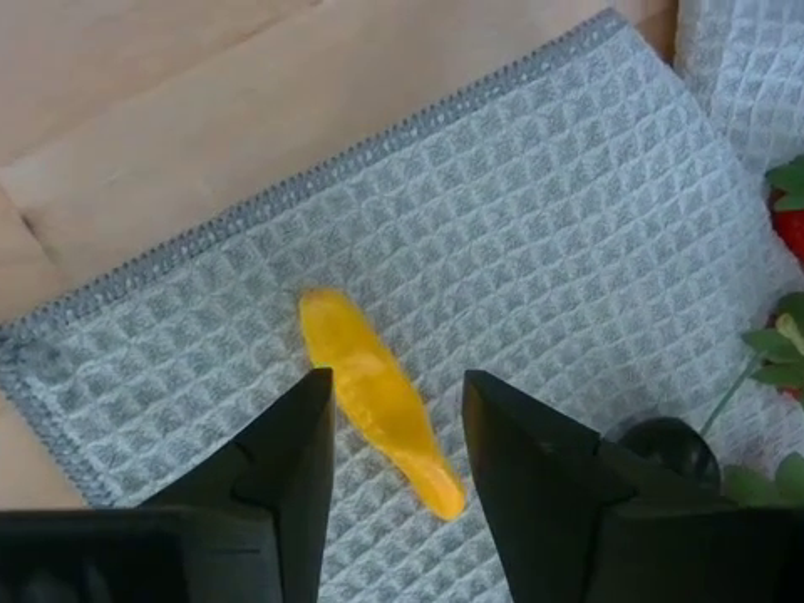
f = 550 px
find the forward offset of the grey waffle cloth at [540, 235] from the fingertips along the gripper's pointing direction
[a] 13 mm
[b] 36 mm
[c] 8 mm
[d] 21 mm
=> b
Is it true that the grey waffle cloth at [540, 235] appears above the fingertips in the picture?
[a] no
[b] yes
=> b
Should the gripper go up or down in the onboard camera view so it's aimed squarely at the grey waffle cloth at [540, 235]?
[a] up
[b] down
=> a
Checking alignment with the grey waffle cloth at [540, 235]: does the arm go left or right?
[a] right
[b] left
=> a
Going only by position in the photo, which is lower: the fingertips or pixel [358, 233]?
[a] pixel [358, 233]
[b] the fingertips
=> b
